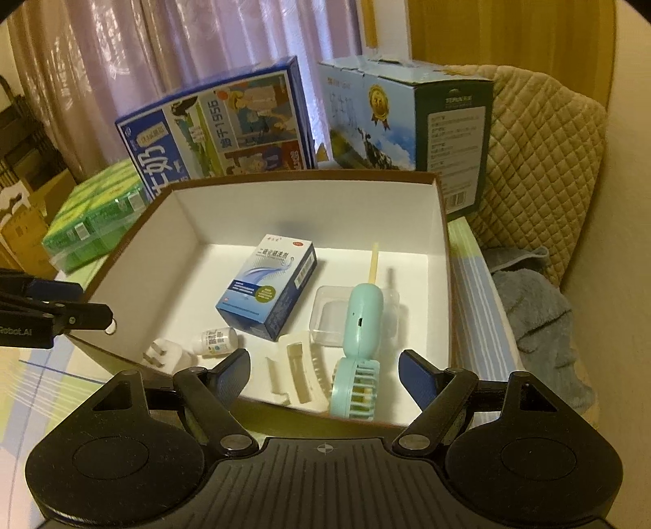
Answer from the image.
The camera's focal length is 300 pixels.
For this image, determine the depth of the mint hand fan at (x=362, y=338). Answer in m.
0.240
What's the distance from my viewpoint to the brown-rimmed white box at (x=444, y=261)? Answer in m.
0.223
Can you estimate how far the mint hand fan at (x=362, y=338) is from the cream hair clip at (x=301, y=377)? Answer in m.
0.069
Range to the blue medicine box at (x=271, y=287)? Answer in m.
0.315
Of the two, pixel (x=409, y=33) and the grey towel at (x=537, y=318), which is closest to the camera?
pixel (x=409, y=33)
